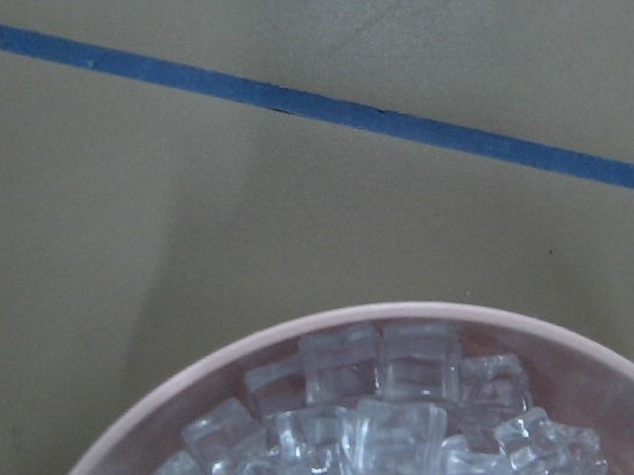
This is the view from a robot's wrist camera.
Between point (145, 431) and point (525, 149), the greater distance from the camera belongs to point (525, 149).
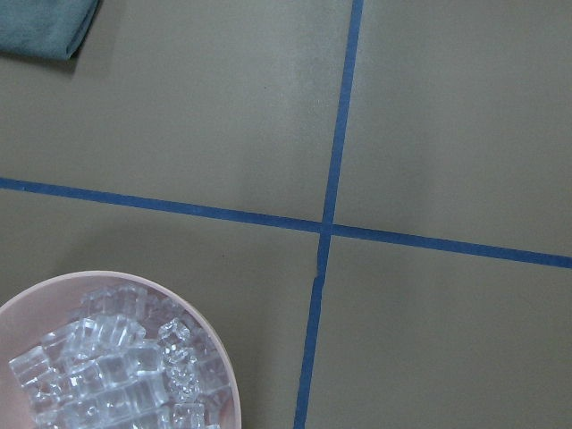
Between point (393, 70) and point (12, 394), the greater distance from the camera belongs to point (393, 70).
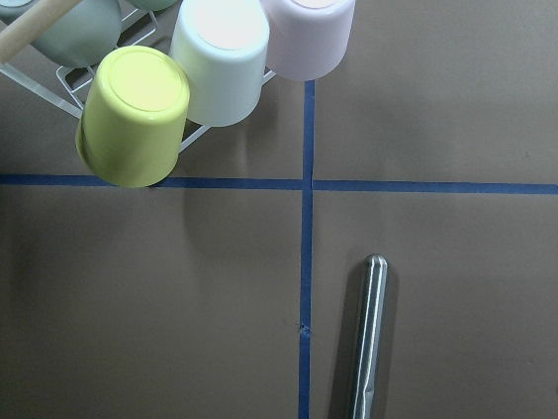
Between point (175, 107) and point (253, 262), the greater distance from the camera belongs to point (253, 262).
